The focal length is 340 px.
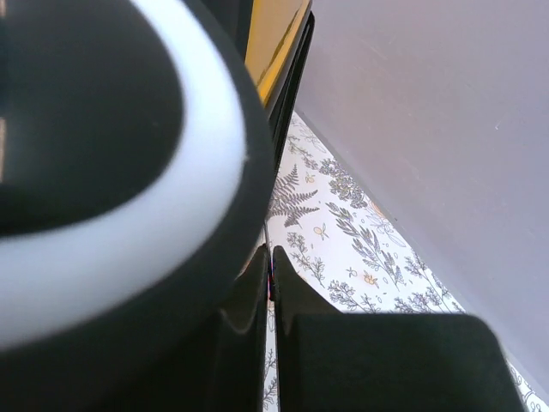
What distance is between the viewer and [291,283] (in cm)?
10.0

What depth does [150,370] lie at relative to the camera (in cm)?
3.1

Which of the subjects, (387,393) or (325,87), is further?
(325,87)

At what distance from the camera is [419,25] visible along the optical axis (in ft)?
1.053

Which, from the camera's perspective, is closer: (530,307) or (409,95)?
(530,307)

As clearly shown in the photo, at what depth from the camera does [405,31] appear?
335 millimetres

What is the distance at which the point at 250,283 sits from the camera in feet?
0.327

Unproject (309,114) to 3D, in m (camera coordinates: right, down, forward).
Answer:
(0.048, -0.133, 0.472)

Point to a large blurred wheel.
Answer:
(103,154)

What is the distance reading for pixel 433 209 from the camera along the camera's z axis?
0.345 m

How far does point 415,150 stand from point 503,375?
352mm

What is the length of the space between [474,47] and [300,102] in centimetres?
24.8

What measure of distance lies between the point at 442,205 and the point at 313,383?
34.7cm

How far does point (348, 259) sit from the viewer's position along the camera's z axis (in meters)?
0.309

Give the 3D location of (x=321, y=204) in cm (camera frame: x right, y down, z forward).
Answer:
(4.8, -0.5, 35.1)

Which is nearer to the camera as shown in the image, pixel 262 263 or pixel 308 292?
pixel 308 292

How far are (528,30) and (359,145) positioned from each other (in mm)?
194

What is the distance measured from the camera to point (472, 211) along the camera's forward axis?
1.014 ft
